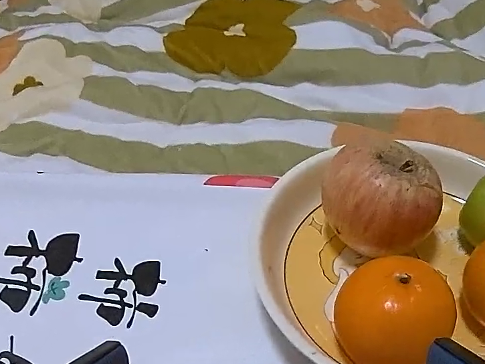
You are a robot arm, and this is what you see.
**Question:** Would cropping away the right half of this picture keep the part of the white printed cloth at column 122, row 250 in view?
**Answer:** yes

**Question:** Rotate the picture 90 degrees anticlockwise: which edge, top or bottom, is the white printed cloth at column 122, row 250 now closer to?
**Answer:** bottom

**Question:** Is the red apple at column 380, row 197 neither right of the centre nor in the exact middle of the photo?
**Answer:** no

